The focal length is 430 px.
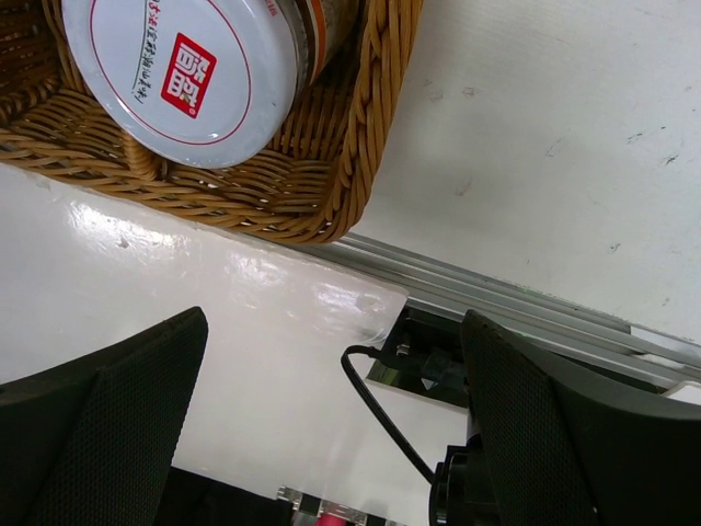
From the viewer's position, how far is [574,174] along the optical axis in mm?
216

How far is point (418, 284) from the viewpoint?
29.6cm

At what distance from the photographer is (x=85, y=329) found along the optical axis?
0.445 m

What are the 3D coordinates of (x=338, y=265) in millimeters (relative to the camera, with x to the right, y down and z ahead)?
(-8, -3, 299)

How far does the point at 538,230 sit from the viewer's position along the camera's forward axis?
9.60 inches

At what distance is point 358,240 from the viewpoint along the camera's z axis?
0.280 metres

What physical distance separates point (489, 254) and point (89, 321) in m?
0.393

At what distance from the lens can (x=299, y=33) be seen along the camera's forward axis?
0.116 metres

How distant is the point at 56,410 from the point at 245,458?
0.611 m

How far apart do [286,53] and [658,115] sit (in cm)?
17.4

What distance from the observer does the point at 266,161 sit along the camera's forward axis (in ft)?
0.750

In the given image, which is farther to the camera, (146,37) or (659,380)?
(659,380)

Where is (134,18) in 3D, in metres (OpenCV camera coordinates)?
(-0.054, -0.062, 0.105)

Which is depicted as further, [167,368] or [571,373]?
[167,368]

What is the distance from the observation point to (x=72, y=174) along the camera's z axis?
0.693 feet

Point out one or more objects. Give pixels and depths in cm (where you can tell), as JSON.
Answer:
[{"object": "black cable", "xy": [378, 411]}, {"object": "metal table-edge rail", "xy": [526, 301], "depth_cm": 28.5}]

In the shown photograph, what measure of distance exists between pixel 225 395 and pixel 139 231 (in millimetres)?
236

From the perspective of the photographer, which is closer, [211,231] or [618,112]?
[618,112]
